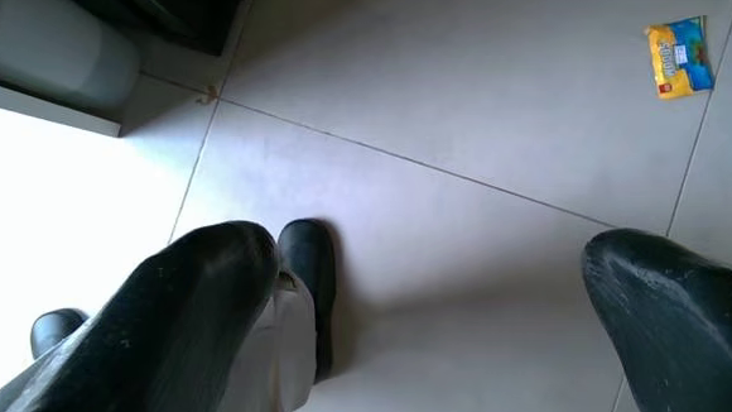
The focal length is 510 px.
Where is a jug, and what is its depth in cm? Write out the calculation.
Pixel: (43, 47)
Edge pixels: (12, 86), (69, 0)
Apparent size = √((69 − 12)² + (86 − 0)²) = 103 px
Physical size ≈ 10.0 cm
Depth = focal length × physical size ÷ apparent size = 510 × 10.0 ÷ 103 = 49.5 cm
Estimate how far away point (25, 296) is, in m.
0.640
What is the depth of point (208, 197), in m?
0.637
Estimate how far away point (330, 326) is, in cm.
63.2
